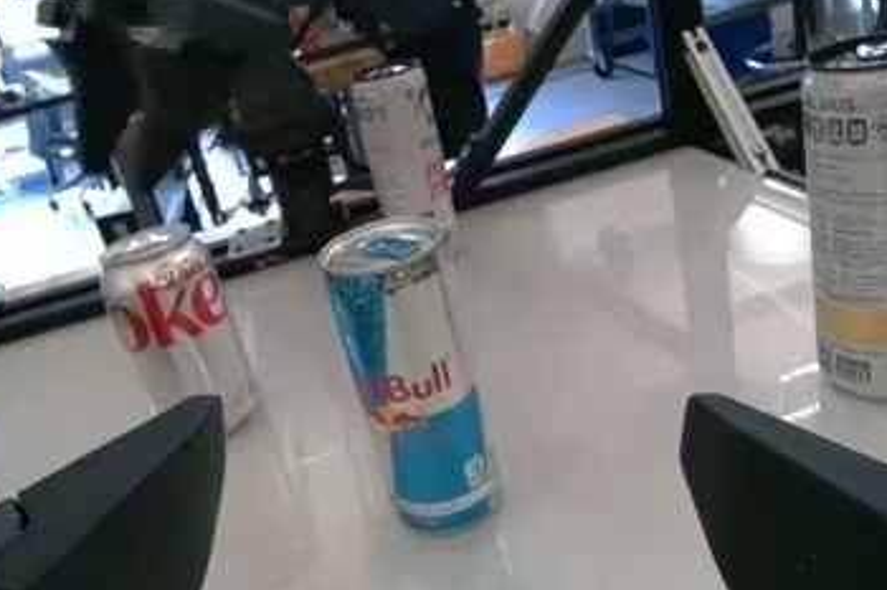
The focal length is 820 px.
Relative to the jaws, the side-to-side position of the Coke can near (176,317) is 12.5 cm to the left.
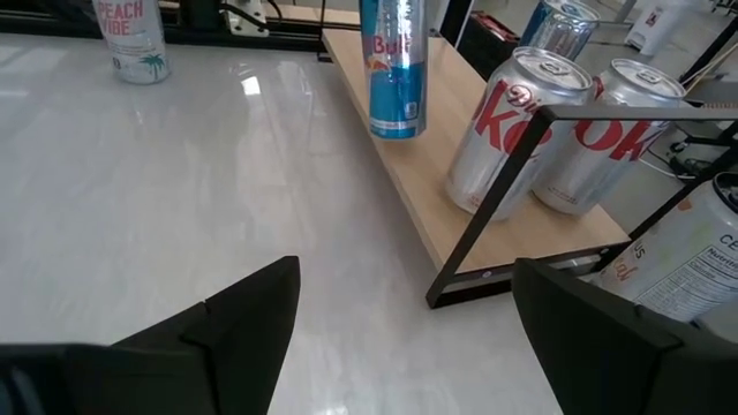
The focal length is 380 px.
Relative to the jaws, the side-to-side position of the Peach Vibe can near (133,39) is 26.4 cm to the left.
